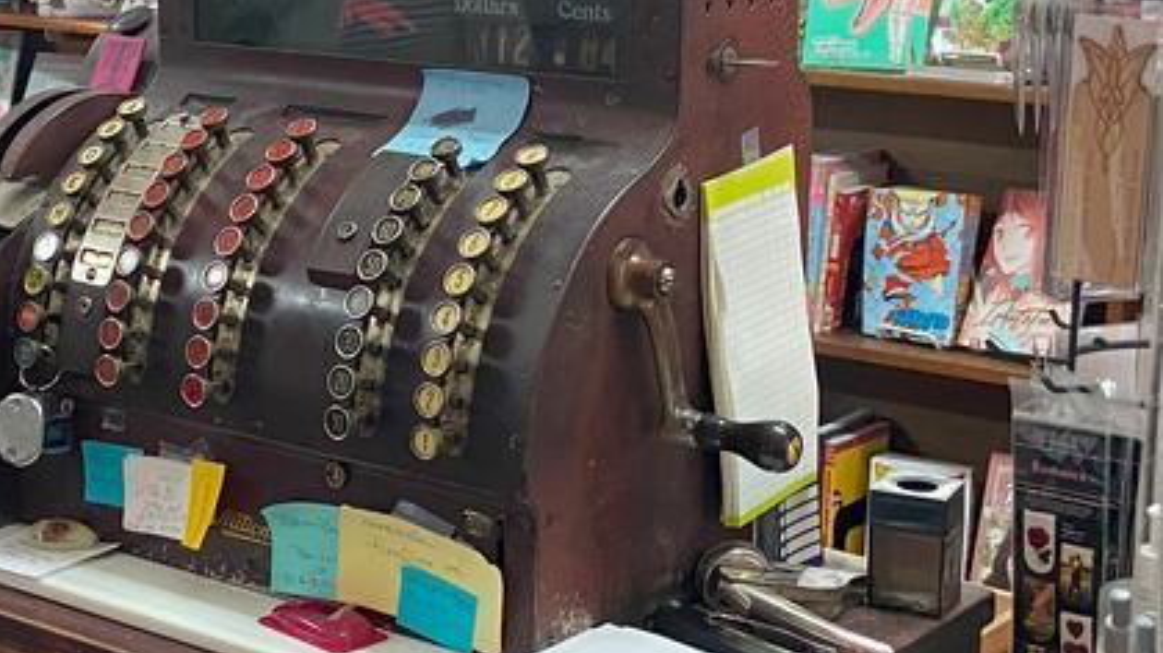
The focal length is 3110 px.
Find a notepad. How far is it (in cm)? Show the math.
Location: (757, 322)
Edges: (751, 164), (768, 510)
Span in pixels = √((768 − 751)² + (510 − 164)²) = 346 px
Actual span ≈ 21.9 cm
Depth = focal length × actual span ÷ span in pixels = 3110 × 21.9 ÷ 346 = 196.8 cm
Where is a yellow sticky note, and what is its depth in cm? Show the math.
Location: (422, 552)
Edges: (339, 538), (502, 604)
Span in pixels = √((502 − 339)² + (604 − 538)²) = 176 px
Actual span ≈ 10.7 cm
Depth = focal length × actual span ÷ span in pixels = 3110 × 10.7 ÷ 176 = 189.1 cm
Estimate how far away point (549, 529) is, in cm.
183.3
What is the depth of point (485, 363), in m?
1.836
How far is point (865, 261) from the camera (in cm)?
356.6
